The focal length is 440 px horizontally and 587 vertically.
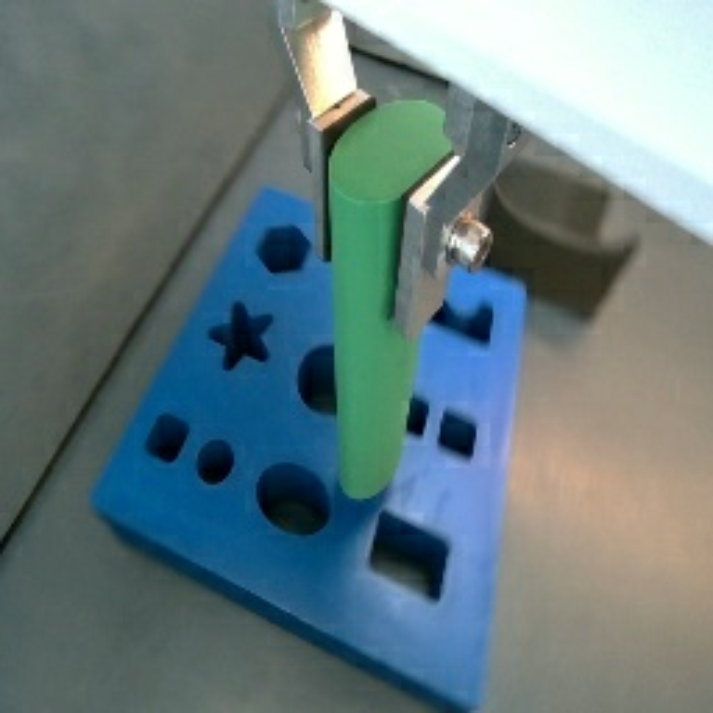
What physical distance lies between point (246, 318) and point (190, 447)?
86 mm

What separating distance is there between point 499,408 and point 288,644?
0.582ft

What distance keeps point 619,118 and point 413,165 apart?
0.07m

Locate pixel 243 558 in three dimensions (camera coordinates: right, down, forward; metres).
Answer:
(-0.058, 0.082, 0.240)

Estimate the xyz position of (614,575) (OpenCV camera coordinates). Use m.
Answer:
(0.184, 0.112, 0.299)

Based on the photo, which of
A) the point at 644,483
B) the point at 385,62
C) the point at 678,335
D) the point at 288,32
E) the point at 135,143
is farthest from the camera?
the point at 385,62

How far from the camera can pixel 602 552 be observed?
12.02 inches

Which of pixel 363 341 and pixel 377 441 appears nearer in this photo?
pixel 363 341

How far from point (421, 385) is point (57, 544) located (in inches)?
10.00

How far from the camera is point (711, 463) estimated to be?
341 mm

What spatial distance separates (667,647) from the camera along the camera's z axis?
0.28m

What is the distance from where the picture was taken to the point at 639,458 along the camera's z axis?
13.37 inches

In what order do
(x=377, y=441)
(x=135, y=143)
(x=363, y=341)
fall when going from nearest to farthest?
(x=363, y=341) < (x=377, y=441) < (x=135, y=143)

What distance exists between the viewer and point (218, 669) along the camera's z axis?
0.26m

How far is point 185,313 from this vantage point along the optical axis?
0.37 metres

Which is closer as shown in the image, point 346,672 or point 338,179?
point 338,179

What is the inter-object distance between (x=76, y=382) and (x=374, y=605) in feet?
0.81

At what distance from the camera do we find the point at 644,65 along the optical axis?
0.06 m

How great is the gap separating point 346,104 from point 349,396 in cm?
8.9

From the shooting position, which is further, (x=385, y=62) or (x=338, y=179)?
(x=385, y=62)

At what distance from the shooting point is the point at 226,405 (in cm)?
28.0

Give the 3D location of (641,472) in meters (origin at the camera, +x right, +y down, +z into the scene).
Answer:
(0.227, 0.065, 0.334)

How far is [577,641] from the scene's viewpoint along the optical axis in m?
0.28
